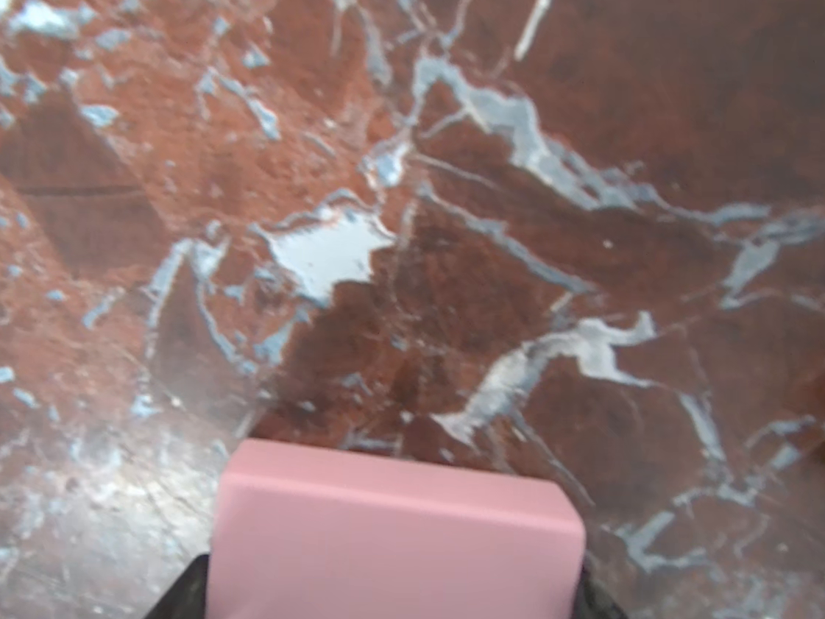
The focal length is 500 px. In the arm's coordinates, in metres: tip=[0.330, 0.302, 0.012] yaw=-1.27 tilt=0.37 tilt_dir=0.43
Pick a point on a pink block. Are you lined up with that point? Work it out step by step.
Pink block: pixel (393, 552)
Going straight down, the gripper lands at: (372, 578)
Offset right in the image: about 0.005 m
Offset up in the image: about 0.012 m
Image right, in the arm's axes = (cos(yaw), sin(yaw)) = (cos(-1.27), sin(-1.27)) = (0.296, -0.955)
Image up, in the arm's axes = (-sin(yaw), cos(yaw)) = (0.955, 0.296)
Move = offset right * image right + offset up * image up = 0.005 * (0.296, -0.955) + 0.012 * (0.955, 0.296) = (0.013, -0.001) m
Goal = tip + move = (0.330, 0.302) + (0.013, -0.001) = (0.343, 0.301) m
Distance to move = sqrt(0.013^2 + (-0.001)^2) = 0.013 m
Lined up (within 0.02 m)? 0.013 < 0.02, so yes
